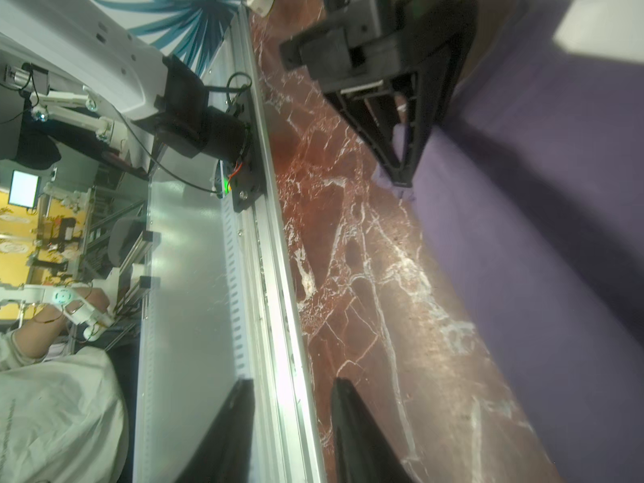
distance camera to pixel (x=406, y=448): 19.4 centimetres
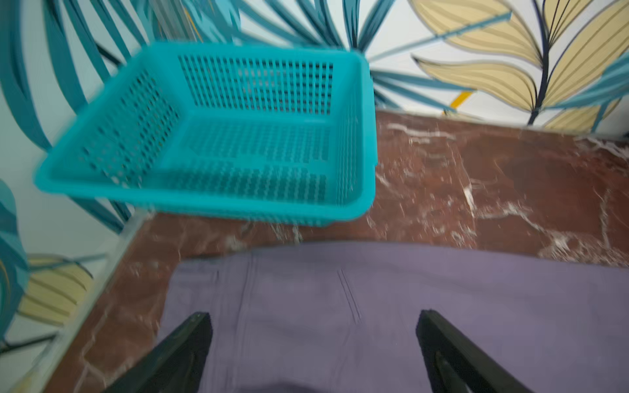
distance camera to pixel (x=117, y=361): 24.0 centimetres
